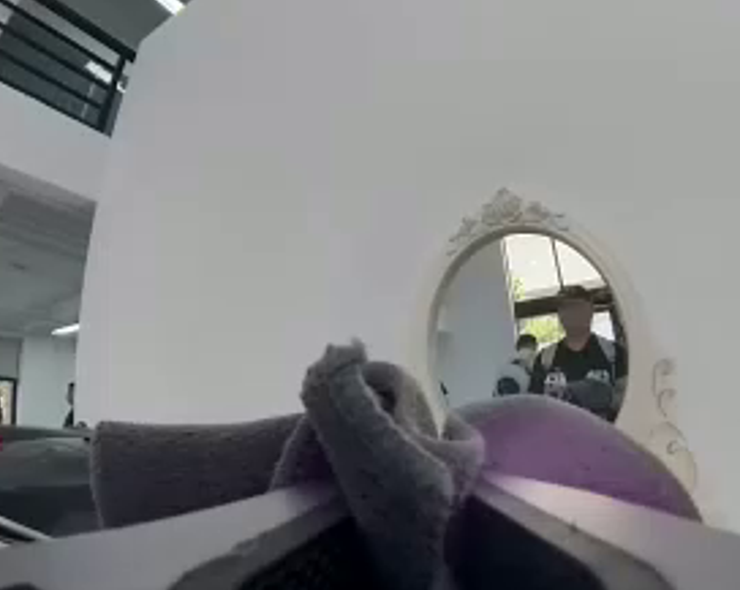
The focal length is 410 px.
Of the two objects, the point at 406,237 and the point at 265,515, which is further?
the point at 406,237

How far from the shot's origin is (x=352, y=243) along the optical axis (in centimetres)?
116.5

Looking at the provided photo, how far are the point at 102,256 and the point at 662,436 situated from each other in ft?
8.091

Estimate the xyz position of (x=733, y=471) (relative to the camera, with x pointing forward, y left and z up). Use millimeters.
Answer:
(582, -682, -355)

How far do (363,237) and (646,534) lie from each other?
1105 mm

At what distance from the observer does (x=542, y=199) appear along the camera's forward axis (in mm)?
889

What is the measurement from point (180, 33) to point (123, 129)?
679 millimetres

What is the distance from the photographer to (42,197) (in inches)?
85.69

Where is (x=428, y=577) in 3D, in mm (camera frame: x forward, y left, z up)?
(88, -12, -68)

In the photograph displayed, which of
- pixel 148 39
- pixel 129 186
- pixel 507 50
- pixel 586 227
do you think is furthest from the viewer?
pixel 148 39

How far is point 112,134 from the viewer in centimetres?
233.4

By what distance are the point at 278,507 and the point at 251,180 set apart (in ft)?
4.965

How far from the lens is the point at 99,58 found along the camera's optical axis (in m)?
2.478

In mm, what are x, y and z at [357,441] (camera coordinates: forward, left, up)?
(91, 3, -33)

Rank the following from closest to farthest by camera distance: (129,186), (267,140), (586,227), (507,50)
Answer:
1. (586,227)
2. (507,50)
3. (267,140)
4. (129,186)

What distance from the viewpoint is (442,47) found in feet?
3.757

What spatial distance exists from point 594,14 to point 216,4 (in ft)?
7.009

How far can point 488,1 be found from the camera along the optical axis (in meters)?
1.094

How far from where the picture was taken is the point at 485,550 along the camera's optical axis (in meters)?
0.086

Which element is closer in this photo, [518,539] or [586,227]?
[518,539]

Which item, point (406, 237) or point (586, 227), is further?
point (406, 237)

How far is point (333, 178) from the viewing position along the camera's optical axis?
1254 millimetres

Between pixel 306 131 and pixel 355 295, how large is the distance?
0.646 m
